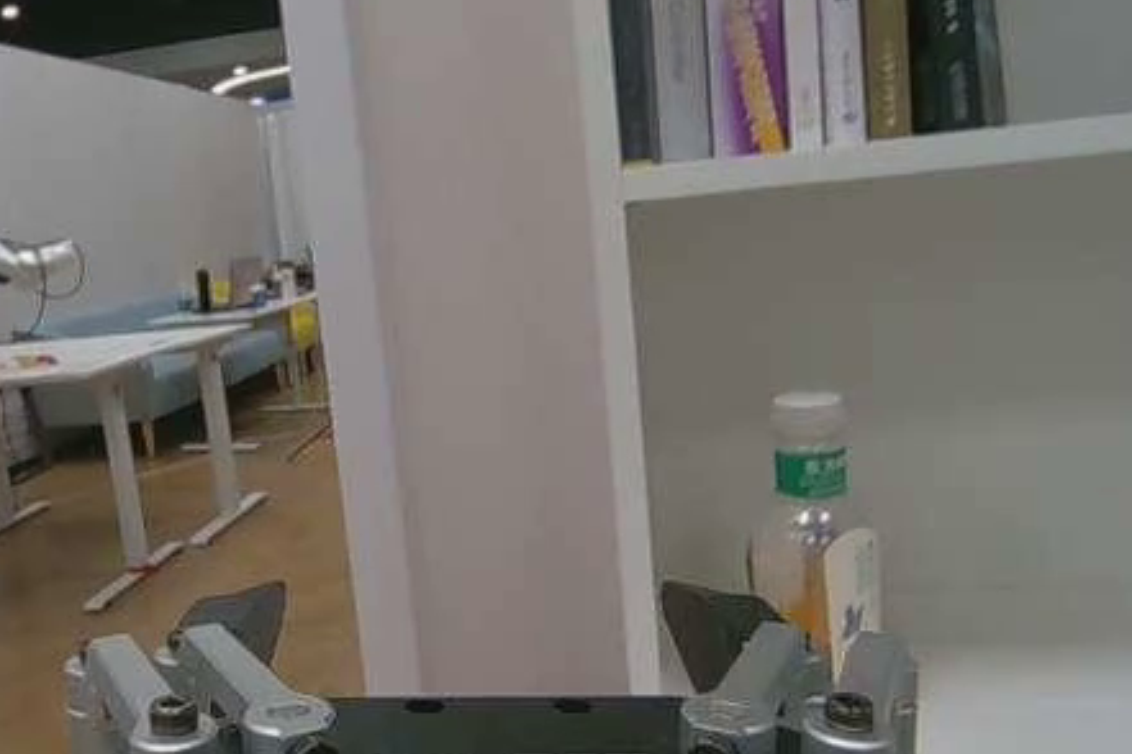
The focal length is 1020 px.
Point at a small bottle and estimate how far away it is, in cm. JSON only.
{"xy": [812, 511], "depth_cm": 58.0}
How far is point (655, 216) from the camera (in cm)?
77.1
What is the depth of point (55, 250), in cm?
297.9
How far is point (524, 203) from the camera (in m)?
0.802
